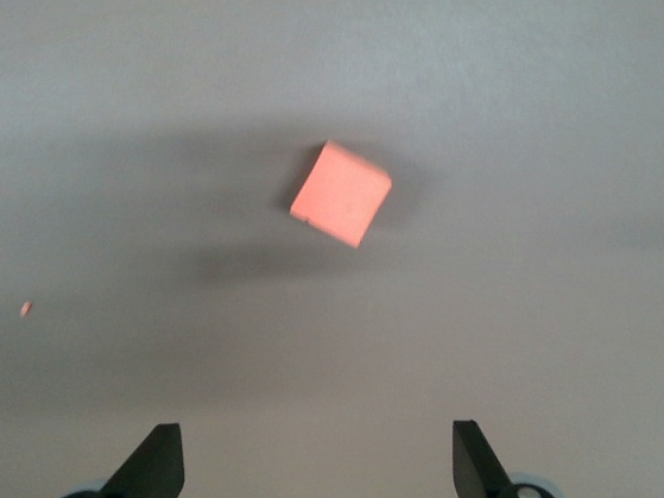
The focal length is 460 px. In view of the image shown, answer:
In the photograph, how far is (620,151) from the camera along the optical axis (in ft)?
1.335

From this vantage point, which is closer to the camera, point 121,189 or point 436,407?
point 121,189

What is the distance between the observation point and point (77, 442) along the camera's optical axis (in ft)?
1.679

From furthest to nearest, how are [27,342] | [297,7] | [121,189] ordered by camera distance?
[27,342]
[121,189]
[297,7]

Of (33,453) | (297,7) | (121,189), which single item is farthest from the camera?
(33,453)

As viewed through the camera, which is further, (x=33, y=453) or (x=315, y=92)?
(x=33, y=453)

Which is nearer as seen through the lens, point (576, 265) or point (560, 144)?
point (560, 144)

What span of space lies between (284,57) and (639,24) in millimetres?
299

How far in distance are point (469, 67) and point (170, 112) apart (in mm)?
263

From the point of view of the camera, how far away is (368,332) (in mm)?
464

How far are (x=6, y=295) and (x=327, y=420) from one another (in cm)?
35.0

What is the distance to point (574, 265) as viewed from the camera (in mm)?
438

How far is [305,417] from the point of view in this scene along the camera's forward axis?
494mm

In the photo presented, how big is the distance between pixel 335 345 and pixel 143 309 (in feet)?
0.646

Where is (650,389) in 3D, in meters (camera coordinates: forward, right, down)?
(0.473, 0.342, 0.151)

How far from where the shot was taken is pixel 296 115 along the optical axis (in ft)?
1.342

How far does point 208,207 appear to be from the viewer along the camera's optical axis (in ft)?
1.425

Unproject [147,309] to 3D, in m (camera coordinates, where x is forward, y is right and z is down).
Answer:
(0.465, -0.184, 0.061)

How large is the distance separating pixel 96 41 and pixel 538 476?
0.626 m

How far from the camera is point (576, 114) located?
40.0 cm

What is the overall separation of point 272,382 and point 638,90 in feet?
1.448

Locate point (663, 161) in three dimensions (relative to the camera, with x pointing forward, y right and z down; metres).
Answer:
(0.408, 0.303, -0.080)

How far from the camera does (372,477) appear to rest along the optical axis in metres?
0.514
